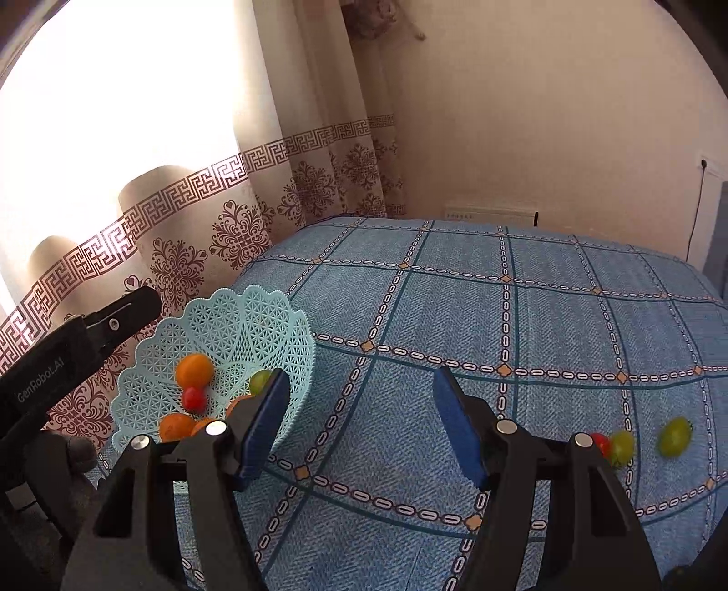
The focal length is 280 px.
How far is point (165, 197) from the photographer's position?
0.361 m

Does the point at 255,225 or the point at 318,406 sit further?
the point at 255,225

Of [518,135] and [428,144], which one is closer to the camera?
[518,135]

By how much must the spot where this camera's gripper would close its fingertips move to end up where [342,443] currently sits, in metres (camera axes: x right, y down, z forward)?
(-0.015, 0.071, 0.063)

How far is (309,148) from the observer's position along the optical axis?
576mm

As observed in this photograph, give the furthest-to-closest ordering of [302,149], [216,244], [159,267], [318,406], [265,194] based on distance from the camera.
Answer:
[302,149] > [265,194] > [216,244] > [159,267] > [318,406]

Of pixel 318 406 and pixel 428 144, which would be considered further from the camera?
pixel 428 144

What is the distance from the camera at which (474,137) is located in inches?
35.37

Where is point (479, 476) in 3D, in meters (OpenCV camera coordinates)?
(0.033, 0.049, 0.062)

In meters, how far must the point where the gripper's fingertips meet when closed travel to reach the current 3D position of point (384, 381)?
0.107

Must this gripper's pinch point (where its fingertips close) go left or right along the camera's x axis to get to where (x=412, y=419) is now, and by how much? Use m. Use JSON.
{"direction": "right", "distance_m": 0.038}

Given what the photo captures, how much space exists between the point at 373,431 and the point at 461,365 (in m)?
0.095

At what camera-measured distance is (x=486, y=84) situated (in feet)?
2.410

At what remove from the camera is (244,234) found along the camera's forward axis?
44.7cm

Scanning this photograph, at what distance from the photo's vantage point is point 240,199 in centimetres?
41.7

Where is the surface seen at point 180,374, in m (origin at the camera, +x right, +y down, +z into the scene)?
(-0.179, 0.074, 0.231)

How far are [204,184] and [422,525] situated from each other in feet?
1.673

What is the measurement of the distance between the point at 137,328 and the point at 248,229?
37.9 centimetres

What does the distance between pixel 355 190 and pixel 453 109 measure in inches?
21.72

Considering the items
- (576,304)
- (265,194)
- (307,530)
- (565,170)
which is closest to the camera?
(307,530)

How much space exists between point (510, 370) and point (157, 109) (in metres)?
0.594

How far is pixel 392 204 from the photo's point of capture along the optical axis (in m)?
1.151

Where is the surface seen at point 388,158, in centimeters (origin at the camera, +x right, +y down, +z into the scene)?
(11.0, -57.3, 102.6)

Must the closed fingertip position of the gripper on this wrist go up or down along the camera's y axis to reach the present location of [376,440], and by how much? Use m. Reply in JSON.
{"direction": "down", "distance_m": 0.068}

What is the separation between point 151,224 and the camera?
0.348 metres

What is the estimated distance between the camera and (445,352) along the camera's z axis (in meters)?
0.244

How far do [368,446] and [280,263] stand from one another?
30.1cm
